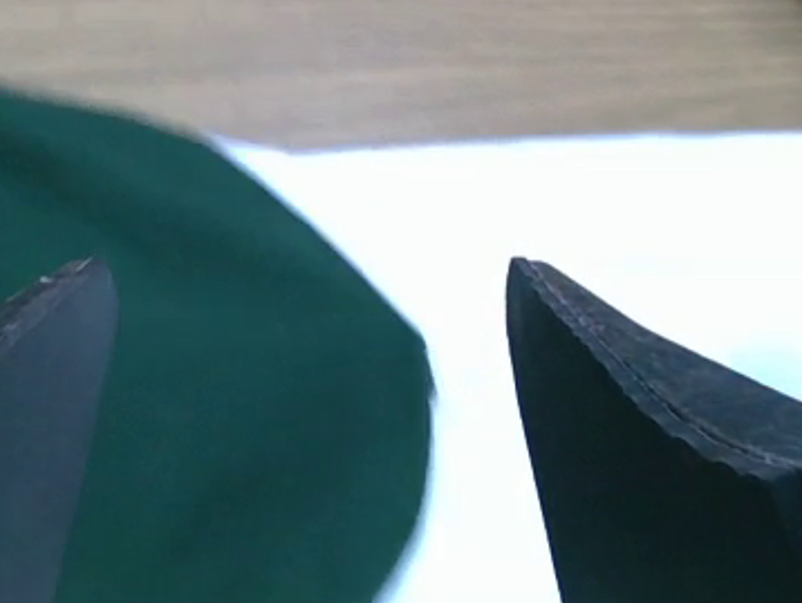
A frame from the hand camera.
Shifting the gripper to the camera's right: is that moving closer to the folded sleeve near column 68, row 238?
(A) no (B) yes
A
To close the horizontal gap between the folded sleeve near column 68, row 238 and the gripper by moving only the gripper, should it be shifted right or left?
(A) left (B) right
A
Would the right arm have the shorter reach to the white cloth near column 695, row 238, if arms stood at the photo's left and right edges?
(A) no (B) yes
B
